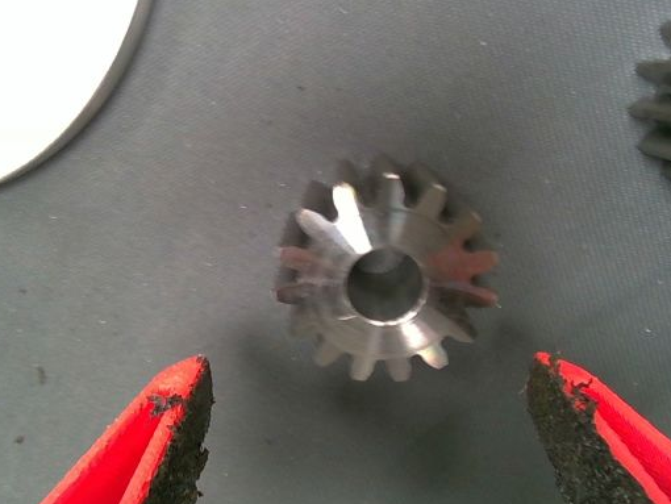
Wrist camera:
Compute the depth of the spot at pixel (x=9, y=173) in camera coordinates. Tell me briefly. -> Around 10.6 cm.
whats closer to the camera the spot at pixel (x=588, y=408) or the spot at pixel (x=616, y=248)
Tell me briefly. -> The spot at pixel (x=588, y=408) is closer to the camera.
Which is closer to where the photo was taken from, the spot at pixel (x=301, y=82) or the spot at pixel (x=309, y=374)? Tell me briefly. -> Closer: the spot at pixel (x=301, y=82)
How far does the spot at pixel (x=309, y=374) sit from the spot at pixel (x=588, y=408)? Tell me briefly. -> Roughly 6.9 cm in a straight line.
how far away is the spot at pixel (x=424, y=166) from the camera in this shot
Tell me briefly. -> The camera is 11.0 cm from the spot at pixel (x=424, y=166).
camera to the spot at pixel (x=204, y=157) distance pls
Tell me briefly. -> About 11.2 cm from the camera.
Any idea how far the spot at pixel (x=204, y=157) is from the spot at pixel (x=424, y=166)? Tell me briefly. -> 4.8 cm or so.
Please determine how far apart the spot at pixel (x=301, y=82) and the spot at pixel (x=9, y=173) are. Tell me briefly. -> Roughly 6.5 cm.
